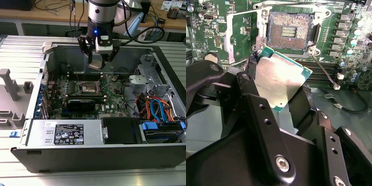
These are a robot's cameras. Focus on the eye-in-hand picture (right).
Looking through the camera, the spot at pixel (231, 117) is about 10.5 cm away.
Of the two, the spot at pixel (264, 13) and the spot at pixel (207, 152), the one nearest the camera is the spot at pixel (207, 152).
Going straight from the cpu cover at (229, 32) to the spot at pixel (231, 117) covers 17.2 cm.
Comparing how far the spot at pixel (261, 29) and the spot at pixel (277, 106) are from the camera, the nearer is the spot at pixel (277, 106).
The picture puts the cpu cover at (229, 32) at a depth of 23.8 cm.
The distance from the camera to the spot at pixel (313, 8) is 22.4 cm.
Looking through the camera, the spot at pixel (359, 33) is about 24.8 cm away.
